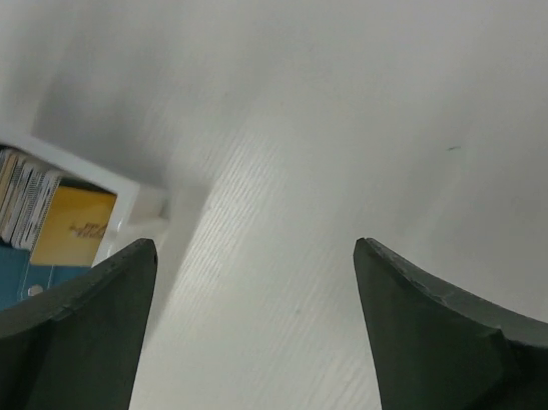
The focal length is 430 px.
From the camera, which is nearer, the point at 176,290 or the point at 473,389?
the point at 473,389

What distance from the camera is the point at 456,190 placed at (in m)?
0.300

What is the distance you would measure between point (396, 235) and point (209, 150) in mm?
150

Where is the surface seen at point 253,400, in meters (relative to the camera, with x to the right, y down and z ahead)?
(-0.016, 0.149, 0.331)

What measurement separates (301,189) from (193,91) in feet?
0.364

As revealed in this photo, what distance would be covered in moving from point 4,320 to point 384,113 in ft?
0.897

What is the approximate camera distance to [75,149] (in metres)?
0.345

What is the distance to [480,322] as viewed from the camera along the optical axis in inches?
3.09

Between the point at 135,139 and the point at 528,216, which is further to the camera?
the point at 135,139

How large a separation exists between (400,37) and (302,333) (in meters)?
0.223

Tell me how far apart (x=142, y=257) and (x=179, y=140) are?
21.4 centimetres

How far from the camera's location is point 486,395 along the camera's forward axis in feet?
0.217

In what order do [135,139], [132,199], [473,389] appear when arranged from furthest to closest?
[135,139], [132,199], [473,389]

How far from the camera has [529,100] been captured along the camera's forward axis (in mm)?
290

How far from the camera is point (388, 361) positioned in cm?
11.4

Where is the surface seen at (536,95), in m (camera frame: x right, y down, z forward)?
(0.173, -0.073, 0.289)

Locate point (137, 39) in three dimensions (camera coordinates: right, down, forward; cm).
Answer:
(-10.7, -13.0, 33.2)

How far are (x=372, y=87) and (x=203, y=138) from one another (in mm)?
128

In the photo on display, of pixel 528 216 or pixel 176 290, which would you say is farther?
pixel 176 290

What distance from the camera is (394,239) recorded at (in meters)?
0.308

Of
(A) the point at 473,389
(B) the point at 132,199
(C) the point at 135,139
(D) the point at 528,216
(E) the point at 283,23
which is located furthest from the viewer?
(C) the point at 135,139

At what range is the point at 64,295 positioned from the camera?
0.303 ft

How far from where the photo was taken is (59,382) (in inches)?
3.05
